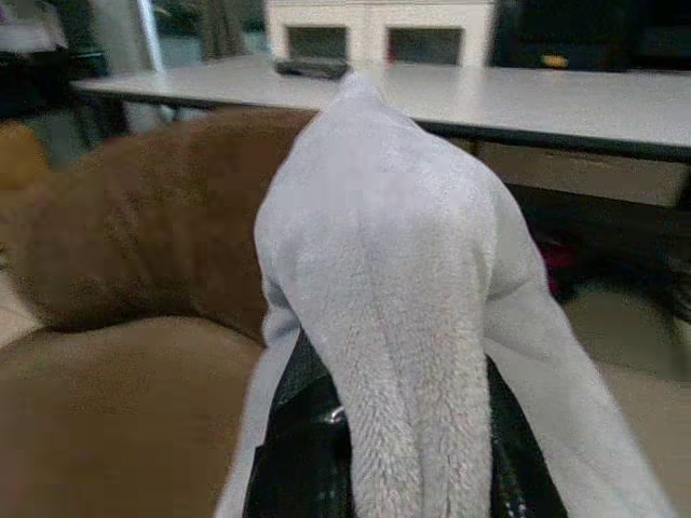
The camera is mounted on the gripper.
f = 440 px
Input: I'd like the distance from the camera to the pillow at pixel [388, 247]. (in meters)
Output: roughly 0.065 m
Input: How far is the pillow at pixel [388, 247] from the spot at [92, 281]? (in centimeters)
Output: roughly 79.1 cm
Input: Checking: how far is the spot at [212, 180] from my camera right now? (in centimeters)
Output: roughly 70.4 cm
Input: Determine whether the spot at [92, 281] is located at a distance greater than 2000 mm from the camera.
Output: no
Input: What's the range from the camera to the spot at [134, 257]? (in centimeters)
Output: roughly 73.7 cm
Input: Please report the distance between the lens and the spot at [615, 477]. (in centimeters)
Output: roughly 9.4 cm
